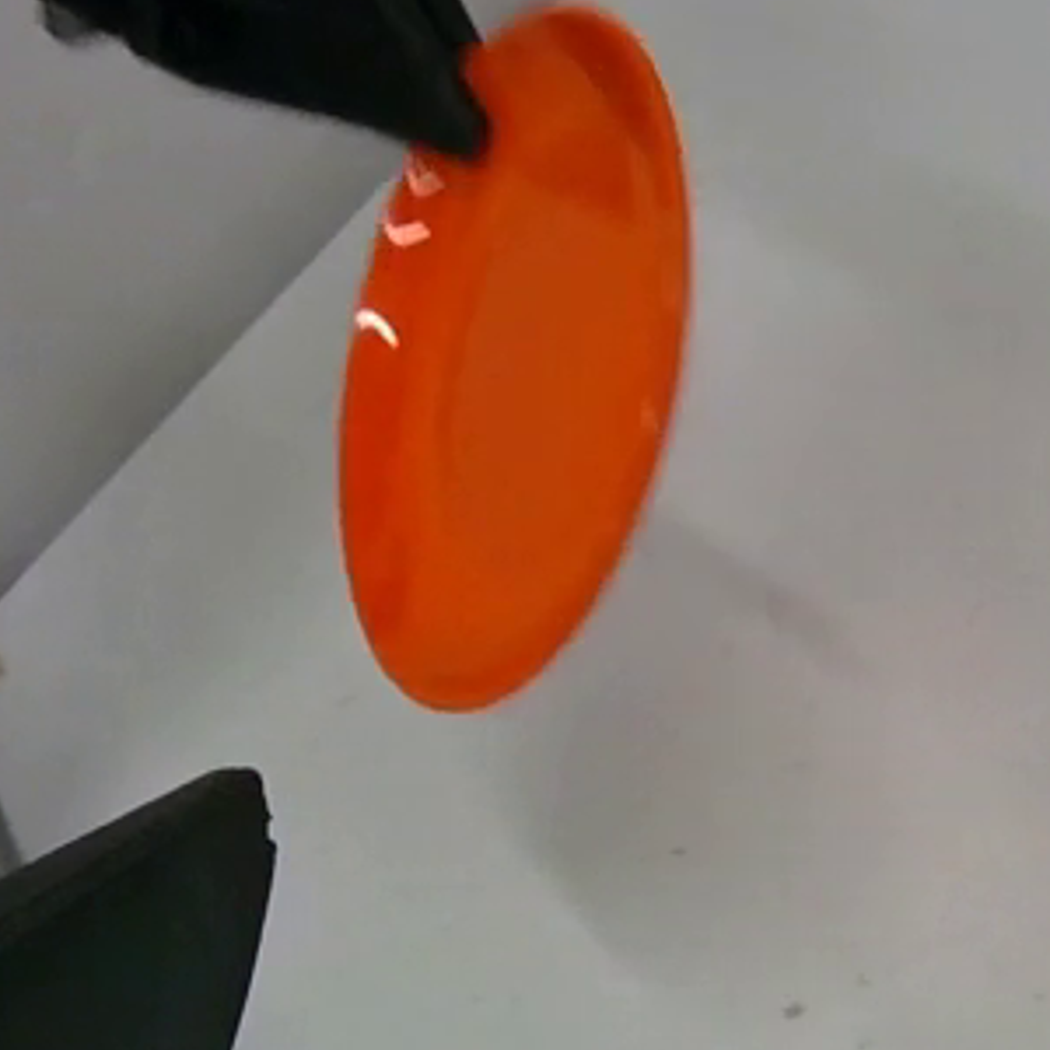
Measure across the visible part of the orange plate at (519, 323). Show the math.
Real size ≈ 15.3 cm
Edge pixels: (456, 707), (572, 10)
Apparent size = √((572 - 456)² + (707 - 10)²) = 707 px
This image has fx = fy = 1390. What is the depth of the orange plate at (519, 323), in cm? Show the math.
Depth = focal length × real size / apparent size = 1390 × 15.3 / 707 = 30.1 cm
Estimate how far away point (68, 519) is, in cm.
79.9
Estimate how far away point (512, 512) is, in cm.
29.8
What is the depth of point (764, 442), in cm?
51.8
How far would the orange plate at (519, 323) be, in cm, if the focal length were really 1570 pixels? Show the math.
Depth = focal length × real size / apparent size = 1570 × 15.3 / 707 = 34.0 cm
